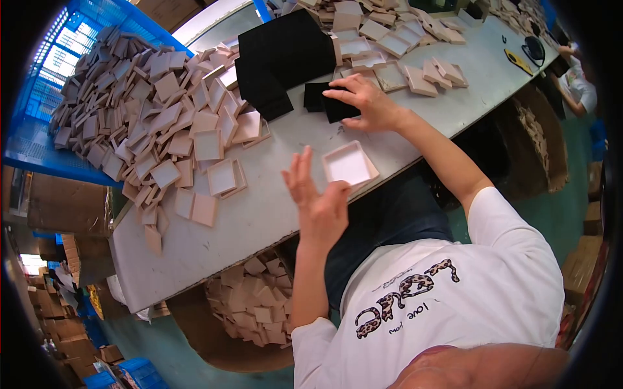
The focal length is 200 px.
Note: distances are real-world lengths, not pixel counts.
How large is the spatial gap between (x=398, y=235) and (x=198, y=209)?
518mm

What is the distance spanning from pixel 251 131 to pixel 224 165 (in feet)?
0.338

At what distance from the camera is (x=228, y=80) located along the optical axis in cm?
45.9

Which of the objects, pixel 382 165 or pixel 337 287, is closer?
pixel 382 165

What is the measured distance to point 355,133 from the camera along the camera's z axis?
42.8 cm

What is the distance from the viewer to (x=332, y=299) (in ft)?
1.704

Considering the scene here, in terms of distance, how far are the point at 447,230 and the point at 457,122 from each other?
0.944 ft

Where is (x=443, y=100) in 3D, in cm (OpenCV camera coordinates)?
(34.0, -24.5, 39.4)

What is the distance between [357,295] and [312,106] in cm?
42.2

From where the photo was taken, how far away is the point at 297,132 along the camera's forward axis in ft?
1.487

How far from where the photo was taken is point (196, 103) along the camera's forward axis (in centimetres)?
49.0

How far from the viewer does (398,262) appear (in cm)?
34.1

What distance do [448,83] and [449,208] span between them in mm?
393

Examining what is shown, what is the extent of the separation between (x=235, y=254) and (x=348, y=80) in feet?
1.532

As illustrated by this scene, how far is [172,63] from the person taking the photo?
0.430m

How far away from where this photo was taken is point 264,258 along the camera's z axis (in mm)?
841

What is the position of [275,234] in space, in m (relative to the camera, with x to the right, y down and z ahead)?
(-0.083, 0.090, 0.444)

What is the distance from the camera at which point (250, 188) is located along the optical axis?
1.506ft

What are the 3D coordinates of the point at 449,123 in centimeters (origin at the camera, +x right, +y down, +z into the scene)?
(33.7, -17.7, 38.5)
